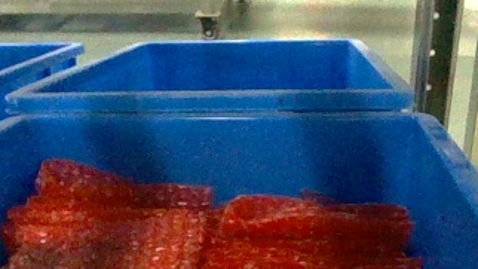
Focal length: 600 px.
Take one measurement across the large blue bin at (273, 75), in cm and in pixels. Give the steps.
Physical span ≈ 35.1 cm
Edge pixels: (48, 77), (396, 75)
Span in pixels = √((396 - 48)² + (77 - 75)²) = 348 px
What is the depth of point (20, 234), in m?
0.43
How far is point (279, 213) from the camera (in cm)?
41.1
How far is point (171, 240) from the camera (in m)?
0.40
